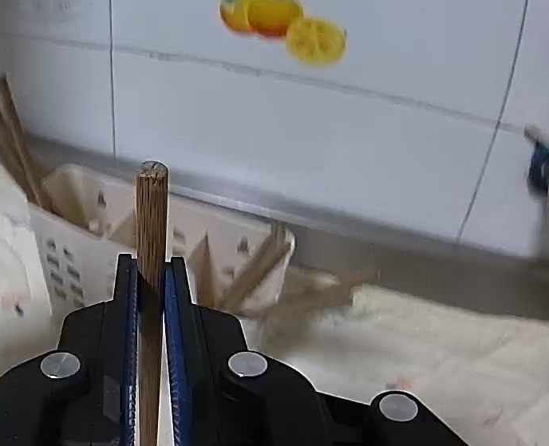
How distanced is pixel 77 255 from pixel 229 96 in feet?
0.577

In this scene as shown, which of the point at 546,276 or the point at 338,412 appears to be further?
the point at 546,276

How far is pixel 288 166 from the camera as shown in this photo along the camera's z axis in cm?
41.6

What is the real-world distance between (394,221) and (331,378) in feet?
0.475

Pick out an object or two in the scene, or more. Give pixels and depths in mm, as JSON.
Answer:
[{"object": "white slotted utensil basket", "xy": [82, 243], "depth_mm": 321}, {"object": "pale cloth", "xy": [425, 372], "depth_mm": 424}]

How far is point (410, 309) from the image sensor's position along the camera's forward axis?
42.4 centimetres

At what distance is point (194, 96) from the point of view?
0.399 m

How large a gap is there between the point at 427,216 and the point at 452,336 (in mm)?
112

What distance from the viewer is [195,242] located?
0.370m

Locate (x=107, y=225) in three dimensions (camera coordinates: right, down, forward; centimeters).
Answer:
(-13.7, 0.3, 39.0)

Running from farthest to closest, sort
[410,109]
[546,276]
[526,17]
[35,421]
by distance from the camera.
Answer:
[546,276] > [410,109] > [526,17] > [35,421]

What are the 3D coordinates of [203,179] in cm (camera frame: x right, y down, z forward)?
(-6.4, -3.9, 44.2)

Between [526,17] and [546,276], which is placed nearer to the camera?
[526,17]

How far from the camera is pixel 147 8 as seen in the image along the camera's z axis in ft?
1.187

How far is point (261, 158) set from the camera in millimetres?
418

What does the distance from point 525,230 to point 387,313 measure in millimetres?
142

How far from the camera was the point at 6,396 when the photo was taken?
65mm

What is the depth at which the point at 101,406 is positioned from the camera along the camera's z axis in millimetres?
72
